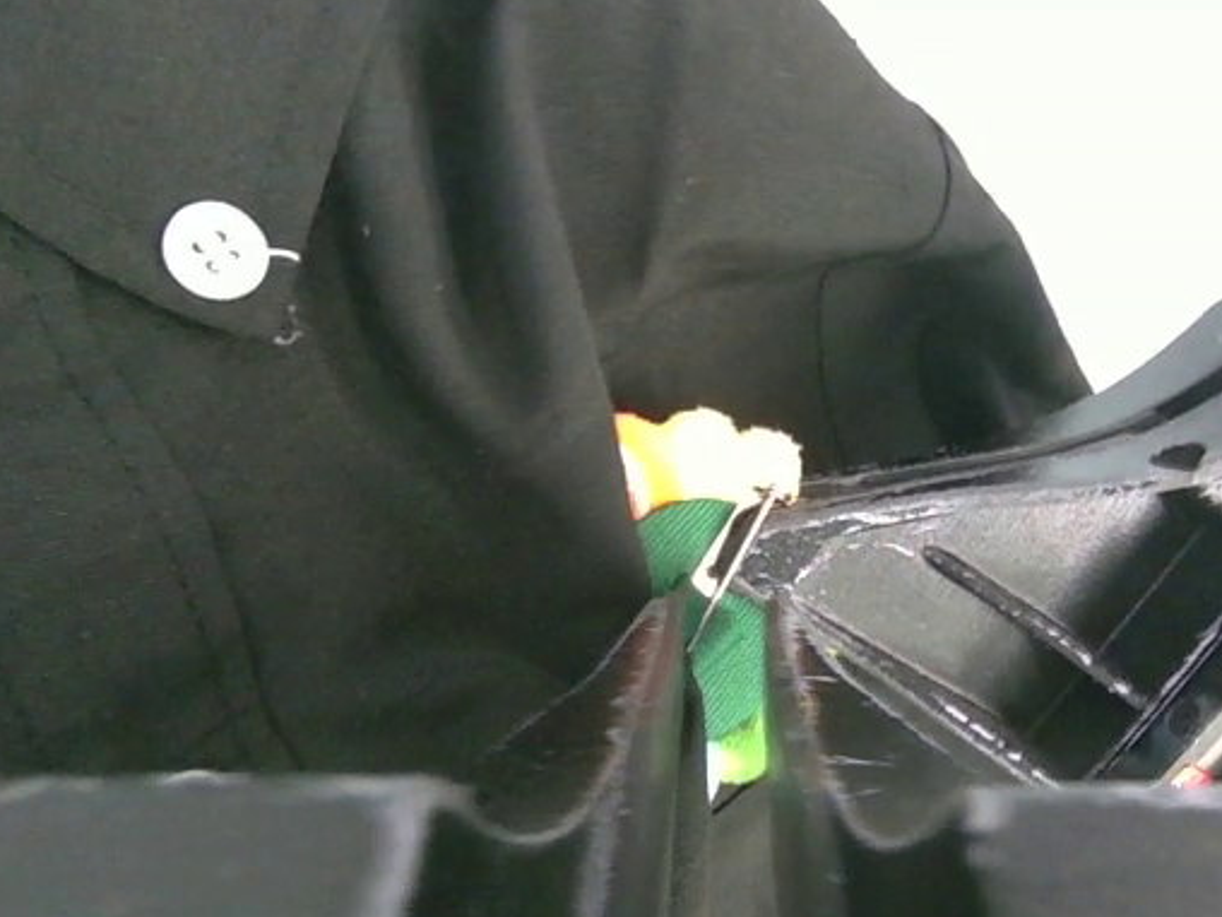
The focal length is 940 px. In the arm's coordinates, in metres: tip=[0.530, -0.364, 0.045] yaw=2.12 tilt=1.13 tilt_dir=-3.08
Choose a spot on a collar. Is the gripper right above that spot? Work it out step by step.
Collar: at (152, 68)
Where the gripper would land: (700, 618)
Offset right in the picture: about -0.078 m
Offset up in the picture: about 0.066 m
Picture right, in the arm's axes = (cos(yaw), sin(yaw)) = (cos(2.12), sin(2.12)) = (-0.522, 0.853)
Picture up, in the arm's axes = (-sin(yaw), cos(yaw)) = (-0.853, -0.522)
Move = offset right * picture right + offset up * picture up = -0.078 * (-0.522, 0.853) + 0.066 * (-0.853, -0.522) = (-0.016, -0.101) m
Goal = tip + move = (0.530, -0.364) + (-0.016, -0.101) = (0.514, -0.465) m
Length of the move = sqrt((-0.016)^2 + (-0.101)^2) = 0.102 m
Lined up (within 0.02 m)? 0.102 >= 0.02, so no
